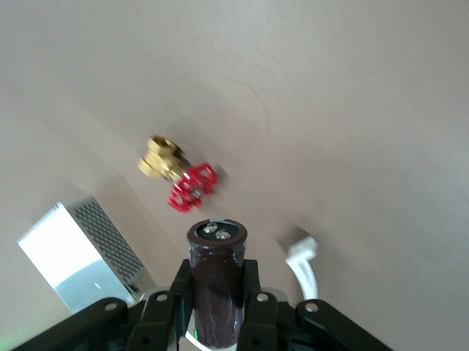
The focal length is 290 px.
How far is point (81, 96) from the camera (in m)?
0.30
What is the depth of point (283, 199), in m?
0.27
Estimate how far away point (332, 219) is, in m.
0.26
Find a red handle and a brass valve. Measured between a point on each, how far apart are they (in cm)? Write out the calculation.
Red handle: at (198, 182), depth ≈ 24.4 cm
Brass valve: at (162, 162), depth ≈ 26.2 cm
Difference in the image plane ≈ 4.0 cm
Depth difference = 26.2 − 24.4 = 1.8 cm
Distance = √(difference in the image plane² + depth difference²) = √(4.0² + 1.8²) = 4.4 cm
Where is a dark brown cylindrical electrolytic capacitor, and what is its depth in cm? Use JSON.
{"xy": [217, 240], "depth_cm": 13.3}
